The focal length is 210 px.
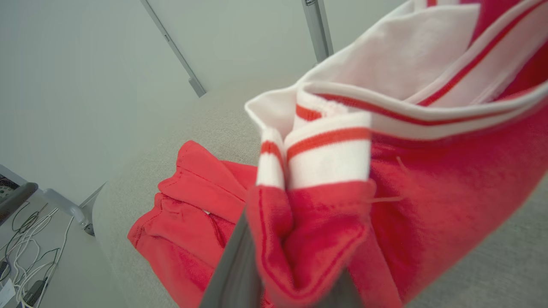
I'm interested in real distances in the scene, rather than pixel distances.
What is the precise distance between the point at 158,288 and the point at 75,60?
107.8 cm

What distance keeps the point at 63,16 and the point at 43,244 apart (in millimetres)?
1039

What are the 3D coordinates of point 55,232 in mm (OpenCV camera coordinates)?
(-1075, 393, 987)

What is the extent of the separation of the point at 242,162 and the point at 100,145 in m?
1.049

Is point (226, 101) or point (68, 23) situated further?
point (68, 23)

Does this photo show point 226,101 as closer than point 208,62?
Yes

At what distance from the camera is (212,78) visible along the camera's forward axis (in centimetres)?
116.5

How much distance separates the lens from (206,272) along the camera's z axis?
18.1 centimetres

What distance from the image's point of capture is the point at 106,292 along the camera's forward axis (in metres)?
0.631

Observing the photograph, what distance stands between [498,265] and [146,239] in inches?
11.96

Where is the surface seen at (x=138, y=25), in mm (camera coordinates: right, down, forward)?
(-639, -604, 970)

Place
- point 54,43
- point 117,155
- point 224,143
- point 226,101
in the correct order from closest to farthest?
point 224,143 → point 226,101 → point 54,43 → point 117,155

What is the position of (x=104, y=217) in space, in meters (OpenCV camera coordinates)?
(-0.308, 0.118, 0.375)

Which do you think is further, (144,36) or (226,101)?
(144,36)

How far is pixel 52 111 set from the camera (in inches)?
32.48

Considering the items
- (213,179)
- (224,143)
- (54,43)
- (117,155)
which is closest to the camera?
(213,179)

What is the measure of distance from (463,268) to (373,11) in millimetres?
584

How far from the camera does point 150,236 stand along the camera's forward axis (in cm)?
23.3

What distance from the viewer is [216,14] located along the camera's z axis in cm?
82.0

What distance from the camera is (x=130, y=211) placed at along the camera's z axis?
335 mm

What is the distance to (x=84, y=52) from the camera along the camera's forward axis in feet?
2.805

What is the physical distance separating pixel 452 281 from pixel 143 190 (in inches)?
15.72

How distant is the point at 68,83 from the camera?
0.841 m
